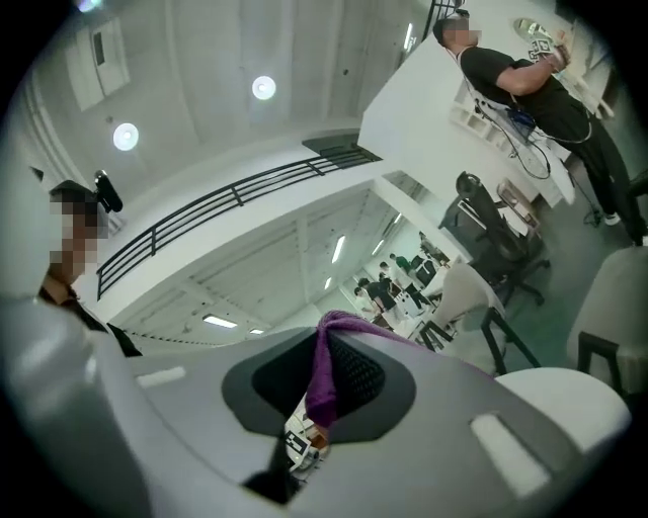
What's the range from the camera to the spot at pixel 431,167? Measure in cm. 233.4 centimeters from the camera.
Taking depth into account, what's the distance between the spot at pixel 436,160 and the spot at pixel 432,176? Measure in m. That's roughly 0.324 meters.
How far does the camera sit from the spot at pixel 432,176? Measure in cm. The spot at pixel 432,176 sits about 241.2 centimeters away.
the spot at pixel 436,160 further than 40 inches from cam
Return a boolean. true
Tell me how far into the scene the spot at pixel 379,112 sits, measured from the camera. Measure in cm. Its depth is about 251.8 centimeters.
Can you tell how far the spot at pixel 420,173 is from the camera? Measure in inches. Estimated at 101.9 inches.
